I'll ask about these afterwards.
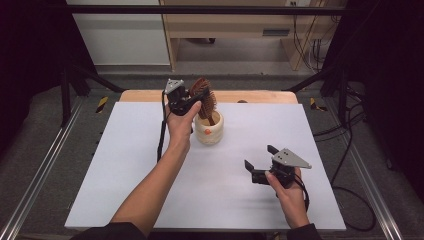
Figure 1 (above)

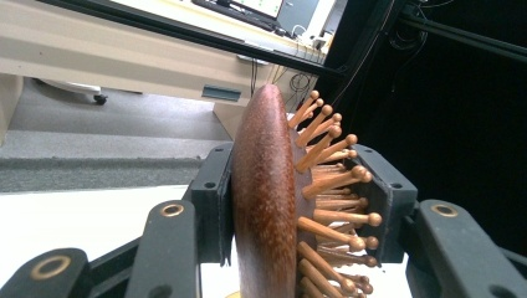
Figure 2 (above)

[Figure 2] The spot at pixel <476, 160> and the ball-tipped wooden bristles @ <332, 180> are 120.8 centimeters apart.
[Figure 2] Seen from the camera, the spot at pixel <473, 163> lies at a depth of 101.4 centimeters.
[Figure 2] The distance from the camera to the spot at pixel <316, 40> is 153.5 centimeters.
